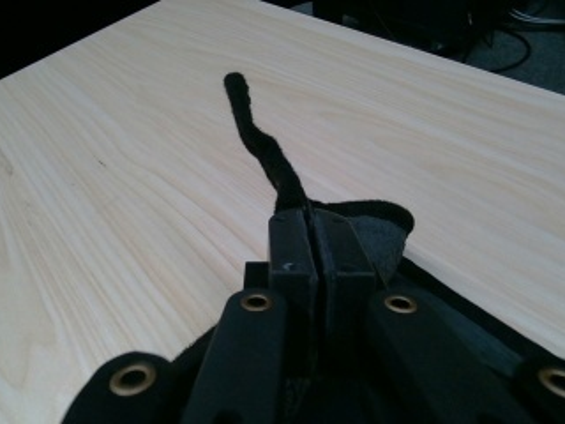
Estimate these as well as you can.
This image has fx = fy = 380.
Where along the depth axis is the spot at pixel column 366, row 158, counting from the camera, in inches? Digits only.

10.2

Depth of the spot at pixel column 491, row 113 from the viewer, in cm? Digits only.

27.1

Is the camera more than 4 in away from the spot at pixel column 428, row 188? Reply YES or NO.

YES

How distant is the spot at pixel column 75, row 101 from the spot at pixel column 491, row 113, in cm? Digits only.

35.1

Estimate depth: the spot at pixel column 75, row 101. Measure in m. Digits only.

0.351

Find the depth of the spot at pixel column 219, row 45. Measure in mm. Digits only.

383

